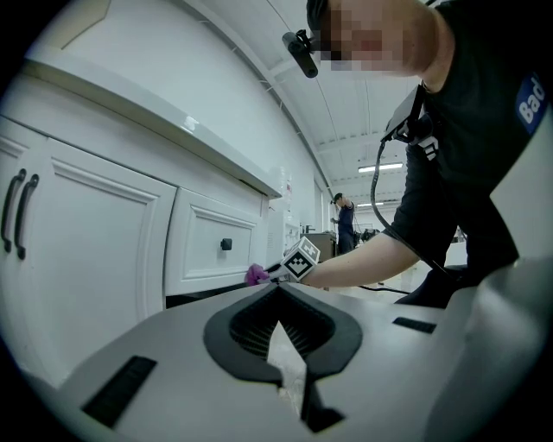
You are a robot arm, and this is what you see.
What's the z-distance of point (189, 144) from the camera? Approximately 0.23 meters.
I need to know which is nearer the camera, point (305, 141) or point (251, 113). Point (251, 113), it seems.
How much distance separates the camera from point (256, 100)? Roughly 1.28 meters from the viewpoint.
Between point (200, 192) and point (357, 122), which is nearer the lens? Going with point (200, 192).
